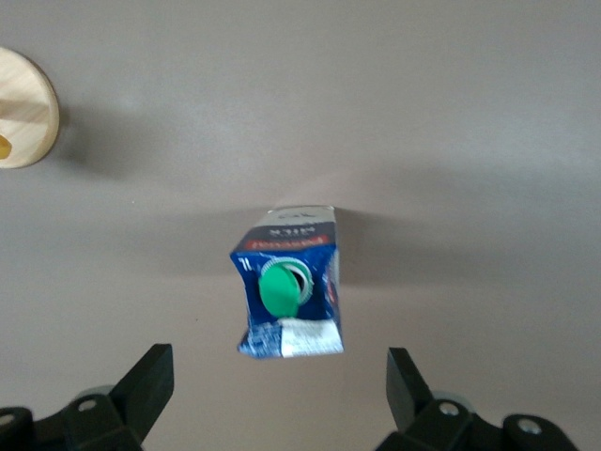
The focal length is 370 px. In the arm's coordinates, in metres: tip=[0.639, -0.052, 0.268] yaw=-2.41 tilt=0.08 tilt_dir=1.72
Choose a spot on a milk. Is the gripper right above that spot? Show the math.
Milk: pixel (287, 293)
Where the gripper would land: (291, 316)
Offset right in the image ≈ -0.002 m
Offset up in the image ≈ 0.015 m
Image right, in the arm's axes = (cos(yaw), sin(yaw)) = (cos(-2.41), sin(-2.41)) = (-0.744, -0.668)
Image up, in the arm's axes = (-sin(yaw), cos(yaw)) = (0.668, -0.744)
Move = offset right × image right + offset up × image up = -0.002 × (-0.744, -0.668) + 0.015 × (0.668, -0.744) = (0.012, -0.010) m
New position = tip + move = (0.639, -0.052) + (0.012, -0.010) = (0.651, -0.062) m
Distance to move = √(0.012² + (-0.010)²) = 0.016 m
Lined up (within 0.02 m)? 0.016 < 0.02, so yes
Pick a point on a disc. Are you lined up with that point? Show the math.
Disc: pixel (23, 122)
Where the gripper would land: (291, 316)
Offset right in the image ≈ -0.299 m
Offset up in the image ≈ 0.145 m
Image right, in the arm's axes = (cos(yaw), sin(yaw)) = (cos(-2.41), sin(-2.41)) = (-0.744, -0.668)
Image up, in the arm's axes = (-sin(yaw), cos(yaw)) = (0.668, -0.744)
Move = offset right × image right + offset up × image up = -0.299 × (-0.744, -0.668) + 0.145 × (0.668, -0.744) = (0.319, 0.092) m
New position = tip + move = (0.639, -0.052) + (0.319, 0.092) = (0.958, 0.040) m
Distance to move = √(0.319² + 0.092²) = 0.332 m
Lined up (within 0.02 m)? 0.332 ≥ 0.02, so no
